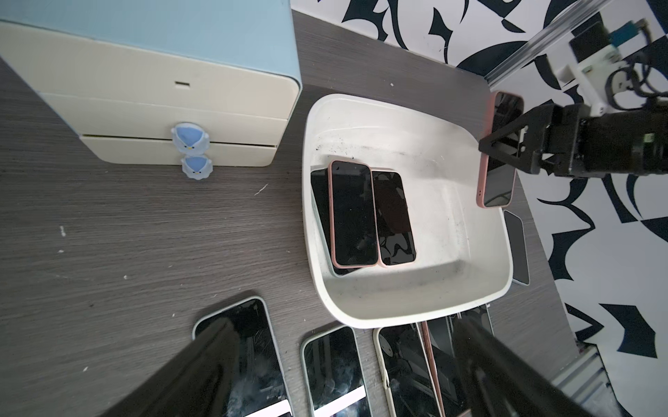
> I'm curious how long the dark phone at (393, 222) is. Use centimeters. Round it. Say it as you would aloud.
Fourteen centimetres.
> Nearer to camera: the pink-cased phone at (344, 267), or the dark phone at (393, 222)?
The pink-cased phone.
